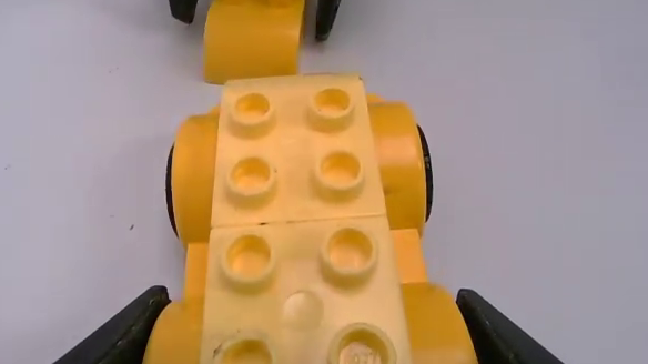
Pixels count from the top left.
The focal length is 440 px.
Euclidean distance to the pale-topped yellow block seen at x=304, y=341 from fingertips (inches): 1.1
